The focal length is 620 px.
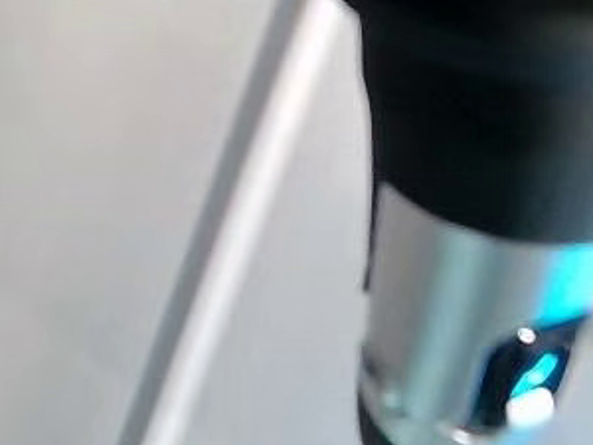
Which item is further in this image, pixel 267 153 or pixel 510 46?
pixel 267 153

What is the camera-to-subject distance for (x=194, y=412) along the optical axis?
18.1 cm

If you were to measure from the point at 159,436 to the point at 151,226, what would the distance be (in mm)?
63

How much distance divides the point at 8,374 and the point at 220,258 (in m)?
0.088

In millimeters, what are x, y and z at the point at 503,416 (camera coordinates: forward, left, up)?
(81, -25, -24)

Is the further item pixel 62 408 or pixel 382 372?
pixel 62 408

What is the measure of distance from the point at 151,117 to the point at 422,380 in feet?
0.409

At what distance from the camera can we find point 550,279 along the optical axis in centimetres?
6.8

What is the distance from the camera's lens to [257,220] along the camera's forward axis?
171 mm

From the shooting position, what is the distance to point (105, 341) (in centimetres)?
18.8

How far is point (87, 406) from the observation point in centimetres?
19.1

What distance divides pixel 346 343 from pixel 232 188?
52mm

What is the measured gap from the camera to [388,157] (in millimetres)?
68

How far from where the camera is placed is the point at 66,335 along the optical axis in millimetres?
192

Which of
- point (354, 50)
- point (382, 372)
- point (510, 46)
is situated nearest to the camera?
point (510, 46)

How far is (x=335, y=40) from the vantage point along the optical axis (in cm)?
16.1

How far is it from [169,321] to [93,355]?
29 mm

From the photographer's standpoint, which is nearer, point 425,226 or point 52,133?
point 425,226

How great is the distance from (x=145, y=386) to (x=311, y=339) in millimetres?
54

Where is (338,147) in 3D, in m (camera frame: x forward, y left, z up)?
(0.164, -0.011, 0.020)

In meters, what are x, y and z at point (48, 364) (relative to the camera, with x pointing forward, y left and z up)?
(0.195, 0.080, -0.046)

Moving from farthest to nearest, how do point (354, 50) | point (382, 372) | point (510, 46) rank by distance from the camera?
1. point (354, 50)
2. point (382, 372)
3. point (510, 46)

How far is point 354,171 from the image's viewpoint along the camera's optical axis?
0.164m
